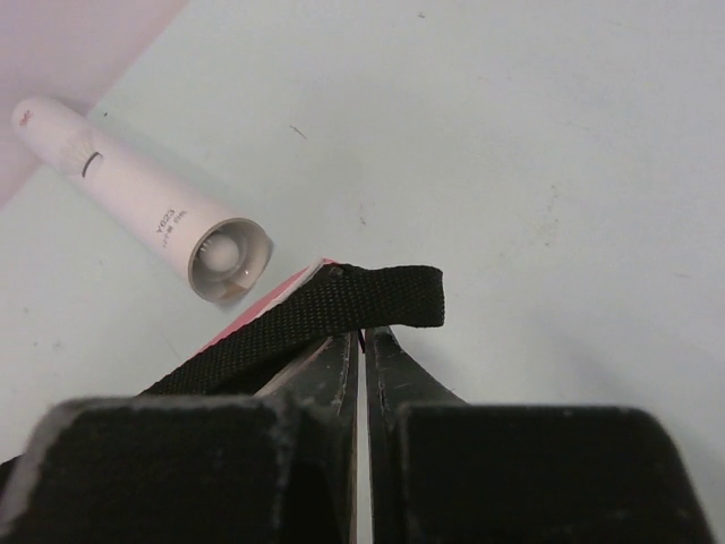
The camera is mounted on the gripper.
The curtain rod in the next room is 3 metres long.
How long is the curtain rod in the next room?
3 metres
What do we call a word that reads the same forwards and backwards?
A word that reads the same both ways is called a palindrome.
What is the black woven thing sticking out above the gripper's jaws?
A fabric strap
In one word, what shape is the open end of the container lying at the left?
Round
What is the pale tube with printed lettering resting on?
It is resting on a pale, flat surface.
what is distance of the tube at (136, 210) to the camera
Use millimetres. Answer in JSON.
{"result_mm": 338}
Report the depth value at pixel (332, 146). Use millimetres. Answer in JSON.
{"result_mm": 359}
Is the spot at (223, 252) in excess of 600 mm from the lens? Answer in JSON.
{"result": false}
